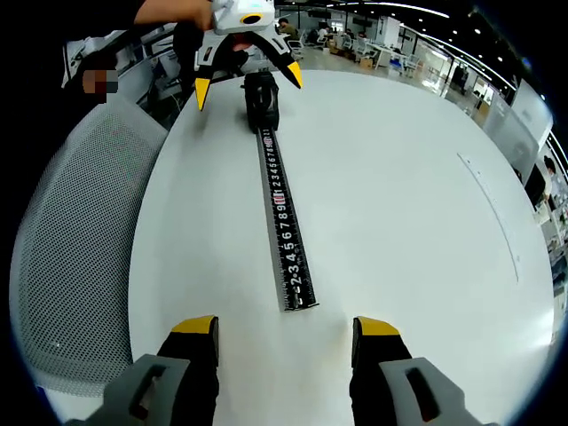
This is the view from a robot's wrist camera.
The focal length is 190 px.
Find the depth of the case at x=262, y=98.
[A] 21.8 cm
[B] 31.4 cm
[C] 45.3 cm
[A]
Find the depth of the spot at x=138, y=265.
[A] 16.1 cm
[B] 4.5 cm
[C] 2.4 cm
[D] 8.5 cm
[A]
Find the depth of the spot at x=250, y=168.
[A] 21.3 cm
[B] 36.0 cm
[A]
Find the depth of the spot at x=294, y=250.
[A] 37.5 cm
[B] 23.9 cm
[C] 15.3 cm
[C]
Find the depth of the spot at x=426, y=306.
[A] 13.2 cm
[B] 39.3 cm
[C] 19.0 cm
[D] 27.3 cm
[A]
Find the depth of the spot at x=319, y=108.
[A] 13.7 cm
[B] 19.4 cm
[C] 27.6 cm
[C]
